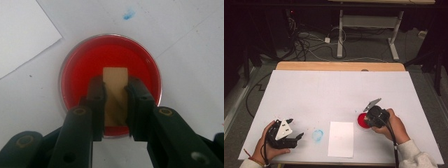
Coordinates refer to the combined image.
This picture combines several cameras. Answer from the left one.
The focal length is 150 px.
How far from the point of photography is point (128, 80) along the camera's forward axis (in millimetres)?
94

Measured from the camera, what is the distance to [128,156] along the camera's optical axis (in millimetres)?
124

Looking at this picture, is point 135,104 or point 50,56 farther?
point 50,56

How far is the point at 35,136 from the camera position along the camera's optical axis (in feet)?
0.194

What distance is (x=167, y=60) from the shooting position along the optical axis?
0.464 feet

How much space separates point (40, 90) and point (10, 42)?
46mm

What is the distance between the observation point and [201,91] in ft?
0.473

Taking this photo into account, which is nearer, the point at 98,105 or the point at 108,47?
the point at 98,105

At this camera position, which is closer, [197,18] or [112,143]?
[112,143]

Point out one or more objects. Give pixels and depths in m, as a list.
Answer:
- small tan wooden block (115, 87): 0.093 m

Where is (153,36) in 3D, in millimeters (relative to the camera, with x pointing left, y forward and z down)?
(-38, 142, -44)

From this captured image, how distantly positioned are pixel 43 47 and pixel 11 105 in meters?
0.052

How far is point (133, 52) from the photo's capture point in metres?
0.122

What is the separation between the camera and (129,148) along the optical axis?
0.125m

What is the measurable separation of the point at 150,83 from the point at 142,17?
6.4cm

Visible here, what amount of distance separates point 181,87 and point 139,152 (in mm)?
67

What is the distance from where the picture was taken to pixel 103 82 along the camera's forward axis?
93mm

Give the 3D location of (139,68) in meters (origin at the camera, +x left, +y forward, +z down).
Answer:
(-0.022, 0.123, -0.013)
